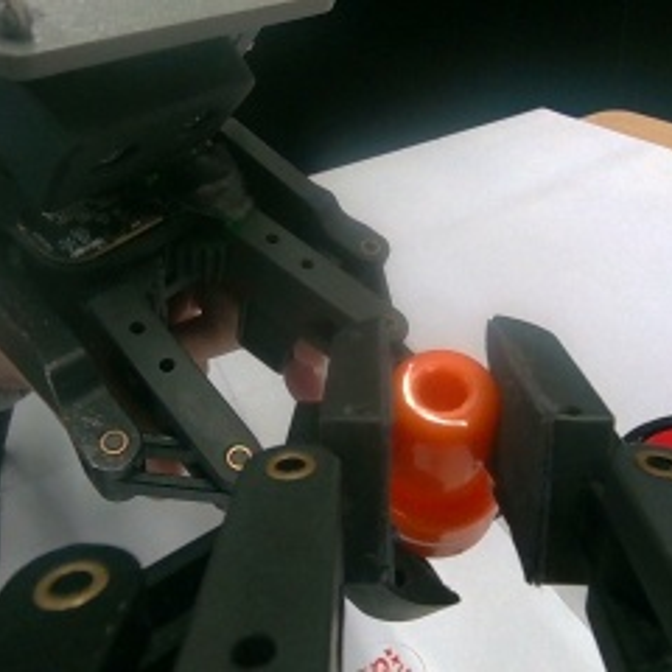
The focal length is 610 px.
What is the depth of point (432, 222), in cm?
42.3
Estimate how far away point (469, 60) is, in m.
0.85
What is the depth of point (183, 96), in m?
0.11
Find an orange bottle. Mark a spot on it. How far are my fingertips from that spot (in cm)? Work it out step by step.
Where the fingertips would meet: pixel (433, 370), depth ≈ 11.2 cm
Orange bottle: pixel (446, 390), depth ≈ 9.1 cm
Ahead = object depth − fingertip depth = 9.1 − 11.2 = -2.1 cm
Right of the fingertips ≈ 0.0 cm
Down from the fingertips ≈ 0.2 cm
Total distance = √(ahead² + right² + down²) = √((-2.1)² + 0.0² + 0.2²) = 2.1 cm
